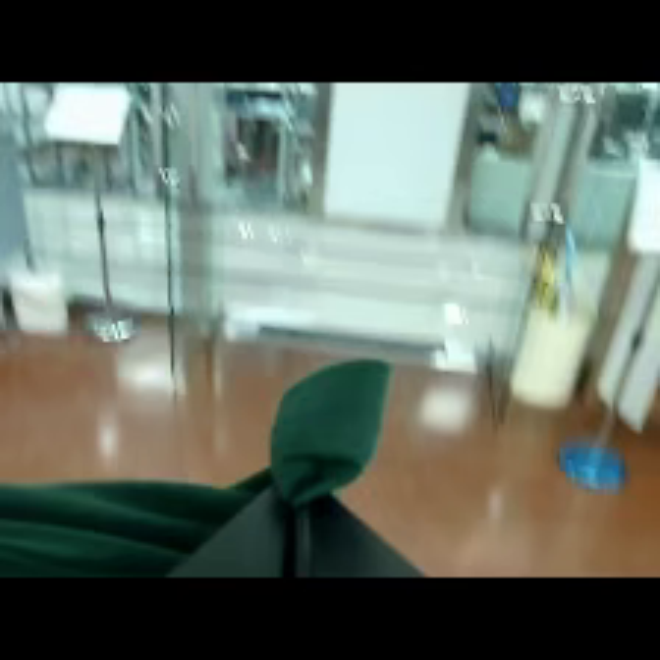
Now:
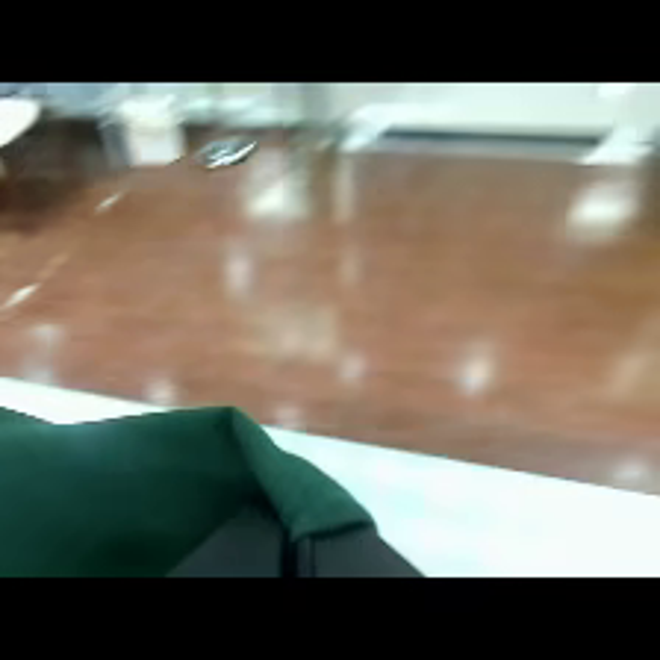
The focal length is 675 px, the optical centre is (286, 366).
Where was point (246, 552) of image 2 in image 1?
on the gripper
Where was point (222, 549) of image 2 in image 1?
on the gripper
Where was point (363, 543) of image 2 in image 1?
on the gripper
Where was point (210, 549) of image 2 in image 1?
on the gripper
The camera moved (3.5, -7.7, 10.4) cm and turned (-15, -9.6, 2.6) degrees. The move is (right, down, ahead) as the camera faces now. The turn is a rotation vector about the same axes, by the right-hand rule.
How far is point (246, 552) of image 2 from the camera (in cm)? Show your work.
Same point in image 1: it moves with the camera, so can't triangulate
Depth by eye ≈ 14.1 cm
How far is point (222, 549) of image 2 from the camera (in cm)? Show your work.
Same point in image 1: it moves with the camera, so can't triangulate
Depth by eye ≈ 14.2 cm
